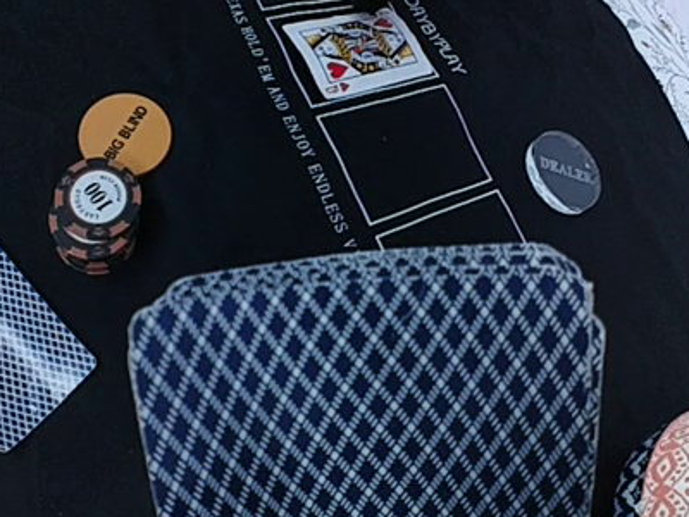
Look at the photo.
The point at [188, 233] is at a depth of 27.9 cm.
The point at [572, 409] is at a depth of 6.4 cm.
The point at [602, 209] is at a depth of 38.4 cm.
